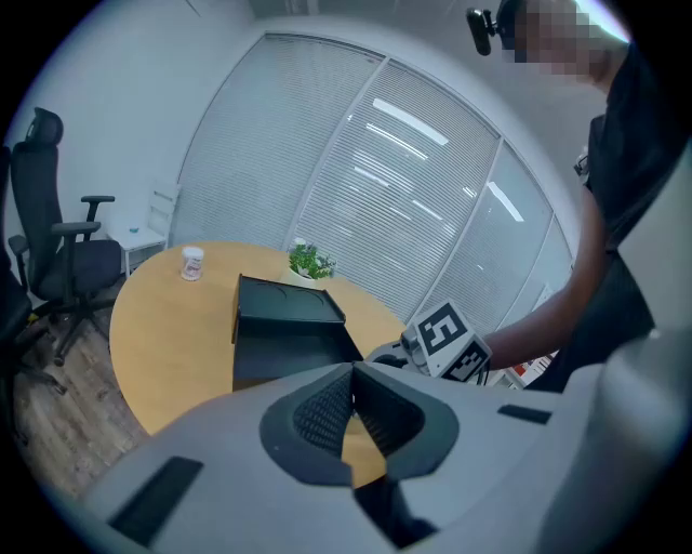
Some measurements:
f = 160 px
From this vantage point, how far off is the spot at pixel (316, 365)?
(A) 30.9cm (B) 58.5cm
(A)
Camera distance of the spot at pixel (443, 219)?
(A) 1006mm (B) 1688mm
(A)
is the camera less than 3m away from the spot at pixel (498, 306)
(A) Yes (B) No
(A)
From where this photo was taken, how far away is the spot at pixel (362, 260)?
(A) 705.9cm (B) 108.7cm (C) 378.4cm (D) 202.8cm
(B)
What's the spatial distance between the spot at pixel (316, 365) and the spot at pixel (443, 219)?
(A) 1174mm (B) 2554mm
(A)
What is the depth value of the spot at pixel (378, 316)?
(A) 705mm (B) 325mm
(A)
